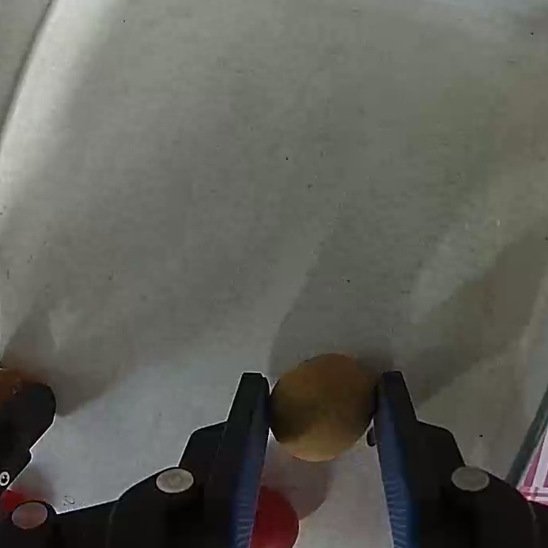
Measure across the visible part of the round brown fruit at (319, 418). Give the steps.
True span ≈ 2.7 cm
Opposite edges: (315, 461), (327, 354)
Span in pixels = √((327 − 315)² + (461 − 354)²) = 108 px
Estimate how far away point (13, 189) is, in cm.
15.8
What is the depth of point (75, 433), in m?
0.150
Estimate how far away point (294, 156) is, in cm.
13.4
